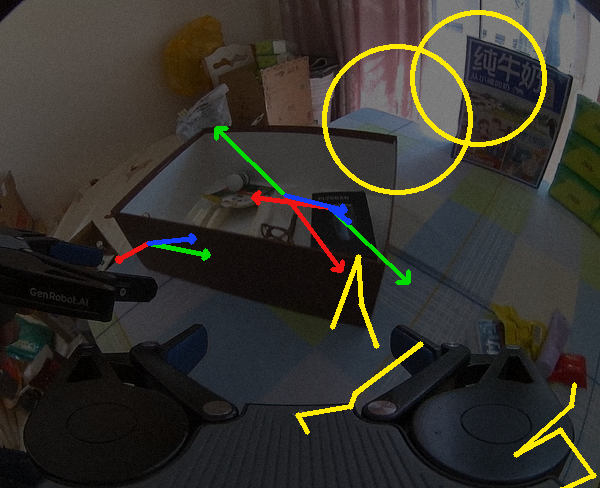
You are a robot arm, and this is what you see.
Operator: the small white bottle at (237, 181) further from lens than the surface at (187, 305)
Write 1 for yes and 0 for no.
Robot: 1
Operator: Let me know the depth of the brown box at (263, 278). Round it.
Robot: 29 centimeters
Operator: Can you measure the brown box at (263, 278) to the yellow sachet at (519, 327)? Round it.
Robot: 30 centimeters
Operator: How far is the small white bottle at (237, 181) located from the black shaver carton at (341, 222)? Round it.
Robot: 22 centimeters
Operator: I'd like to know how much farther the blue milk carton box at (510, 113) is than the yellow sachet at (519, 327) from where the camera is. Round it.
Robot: 13 centimeters
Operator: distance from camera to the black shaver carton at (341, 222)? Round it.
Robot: 35 centimeters
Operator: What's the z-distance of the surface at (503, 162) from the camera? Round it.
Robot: 46 centimeters
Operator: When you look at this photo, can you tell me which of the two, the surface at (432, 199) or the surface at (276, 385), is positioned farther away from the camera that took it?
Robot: The surface at (432, 199)
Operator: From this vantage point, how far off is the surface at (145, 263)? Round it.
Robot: 38 centimeters
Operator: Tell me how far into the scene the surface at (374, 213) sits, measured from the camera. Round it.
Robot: 42 centimeters
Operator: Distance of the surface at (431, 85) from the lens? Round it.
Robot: 117 centimeters
